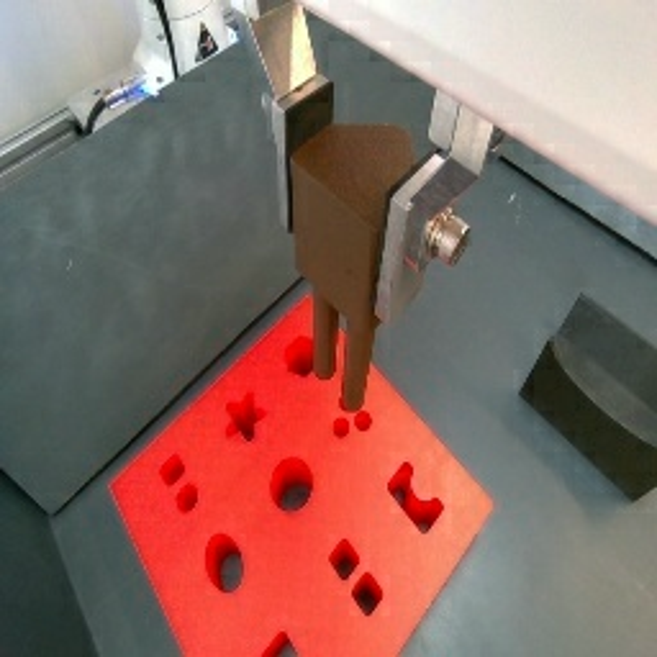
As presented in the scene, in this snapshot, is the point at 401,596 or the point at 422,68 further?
the point at 401,596

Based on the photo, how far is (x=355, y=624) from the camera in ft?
0.952

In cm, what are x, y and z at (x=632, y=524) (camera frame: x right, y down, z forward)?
(28.0, 13.1, 35.8)

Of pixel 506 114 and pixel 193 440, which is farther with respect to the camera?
pixel 193 440

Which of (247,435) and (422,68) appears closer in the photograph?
(422,68)

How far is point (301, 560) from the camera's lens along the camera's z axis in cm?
31.1

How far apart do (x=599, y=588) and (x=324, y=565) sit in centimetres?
23.6

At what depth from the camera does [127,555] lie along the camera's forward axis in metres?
0.367

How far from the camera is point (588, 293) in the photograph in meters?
0.469

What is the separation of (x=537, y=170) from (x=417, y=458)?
38.8cm

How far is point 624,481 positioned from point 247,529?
339 mm

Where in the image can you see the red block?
[298,504]

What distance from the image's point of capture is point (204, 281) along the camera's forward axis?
434mm

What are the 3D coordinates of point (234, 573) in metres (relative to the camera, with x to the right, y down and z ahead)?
(-0.074, 0.156, 0.343)

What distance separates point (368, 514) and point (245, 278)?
23.9 centimetres

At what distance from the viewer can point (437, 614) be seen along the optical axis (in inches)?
13.19

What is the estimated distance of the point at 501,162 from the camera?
1.891ft

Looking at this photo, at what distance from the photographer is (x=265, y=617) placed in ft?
0.968
